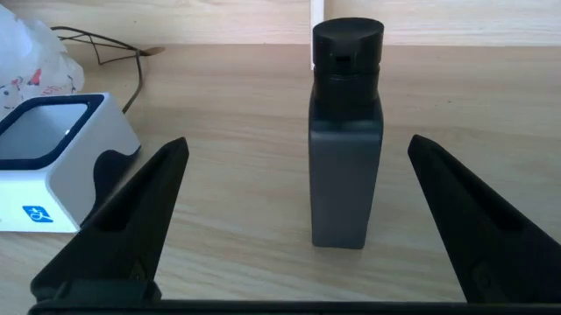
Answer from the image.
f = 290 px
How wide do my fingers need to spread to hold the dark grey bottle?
Maybe 0.033 m.

